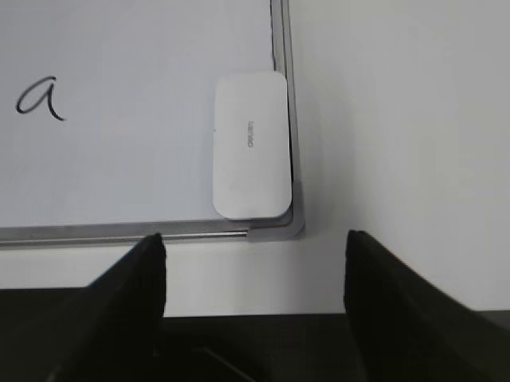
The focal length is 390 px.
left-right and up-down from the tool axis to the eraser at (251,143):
right by 2 mm / down by 35 mm
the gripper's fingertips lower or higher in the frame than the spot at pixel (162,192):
lower
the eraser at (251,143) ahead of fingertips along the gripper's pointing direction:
205 mm
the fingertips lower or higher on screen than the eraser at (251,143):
lower
